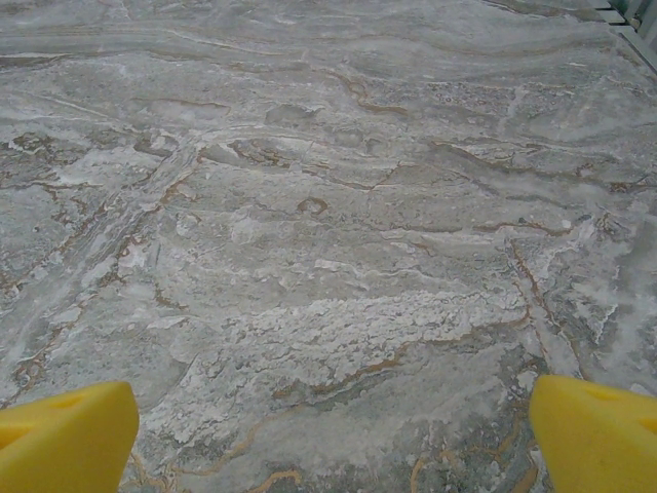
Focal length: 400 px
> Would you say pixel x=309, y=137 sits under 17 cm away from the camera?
no
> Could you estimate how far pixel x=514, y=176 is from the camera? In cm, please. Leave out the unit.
21
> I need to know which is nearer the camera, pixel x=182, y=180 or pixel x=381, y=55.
pixel x=182, y=180
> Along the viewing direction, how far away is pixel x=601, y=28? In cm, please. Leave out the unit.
31
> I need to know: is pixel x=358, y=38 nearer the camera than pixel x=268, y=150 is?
no
